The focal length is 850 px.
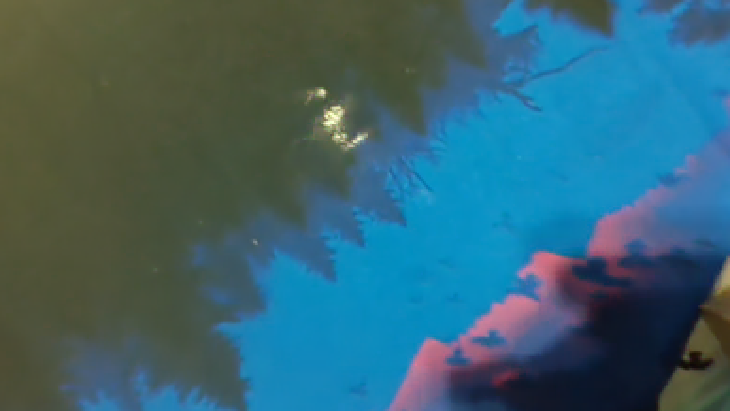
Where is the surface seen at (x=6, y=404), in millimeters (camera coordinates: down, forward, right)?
(110, 472, -199)

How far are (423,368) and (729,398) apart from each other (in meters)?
0.162

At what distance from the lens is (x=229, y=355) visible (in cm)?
46.4

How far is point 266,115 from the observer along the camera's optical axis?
1.511ft

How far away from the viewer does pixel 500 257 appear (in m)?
0.453

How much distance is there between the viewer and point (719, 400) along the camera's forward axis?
17.59 inches

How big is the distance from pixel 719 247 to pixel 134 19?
13.10 inches

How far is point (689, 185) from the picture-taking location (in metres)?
0.447

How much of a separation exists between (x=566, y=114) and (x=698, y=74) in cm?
7.0

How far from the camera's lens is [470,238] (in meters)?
0.454

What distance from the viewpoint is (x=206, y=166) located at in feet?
1.520

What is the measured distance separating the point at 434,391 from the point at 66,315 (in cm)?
20.6

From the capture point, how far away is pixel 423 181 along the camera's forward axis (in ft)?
1.495

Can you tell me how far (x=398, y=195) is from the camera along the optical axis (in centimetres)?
45.7

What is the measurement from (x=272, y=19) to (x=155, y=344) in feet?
0.613

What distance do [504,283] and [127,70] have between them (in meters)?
0.233

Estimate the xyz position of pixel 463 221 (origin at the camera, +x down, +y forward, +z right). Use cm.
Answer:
(0.9, 45.4, 5.2)

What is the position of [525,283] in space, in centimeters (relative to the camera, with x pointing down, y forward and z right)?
(4.2, 45.3, 8.6)
